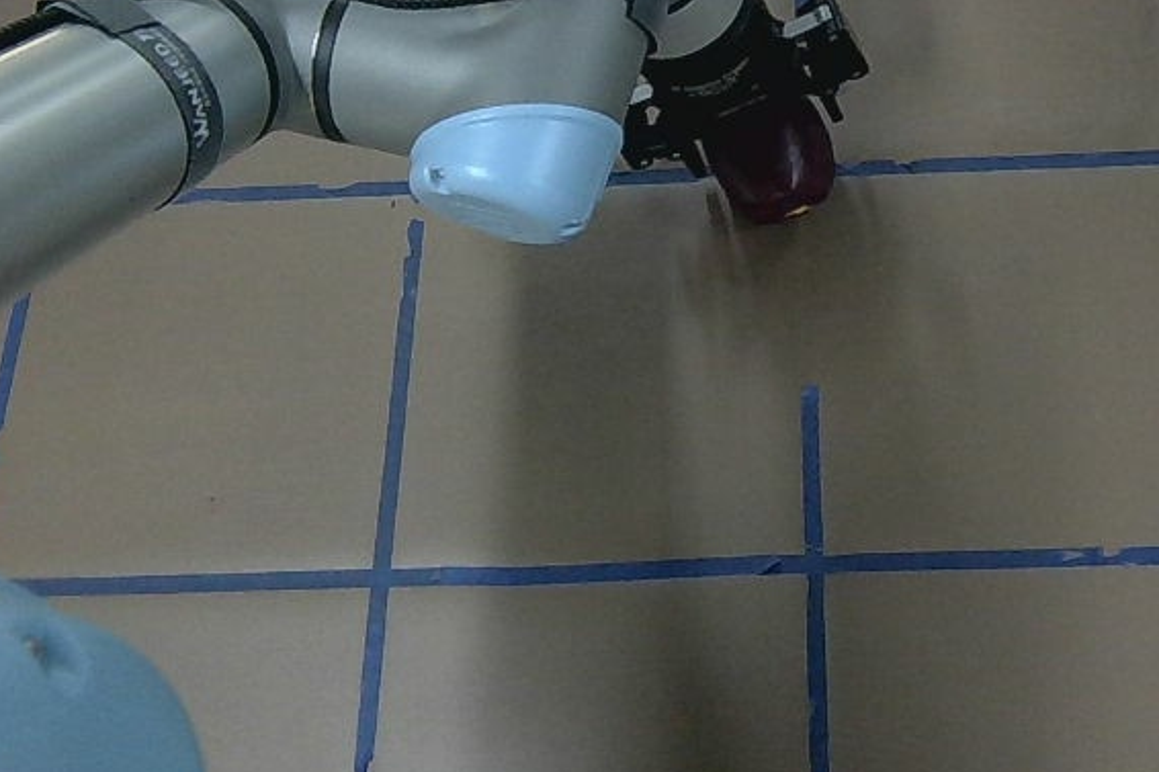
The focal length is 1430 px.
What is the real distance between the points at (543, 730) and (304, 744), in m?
0.13
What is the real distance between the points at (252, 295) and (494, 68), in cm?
39.5
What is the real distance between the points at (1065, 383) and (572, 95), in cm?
39.1
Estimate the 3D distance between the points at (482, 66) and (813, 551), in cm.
36.7
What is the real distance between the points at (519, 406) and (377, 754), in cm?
19.8
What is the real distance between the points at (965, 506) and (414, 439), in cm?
31.8
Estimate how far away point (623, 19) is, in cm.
57.6
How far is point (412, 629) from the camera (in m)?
0.78
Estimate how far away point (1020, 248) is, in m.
0.86
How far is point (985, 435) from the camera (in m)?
0.81
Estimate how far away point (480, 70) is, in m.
0.56
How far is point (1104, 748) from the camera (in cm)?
74.0
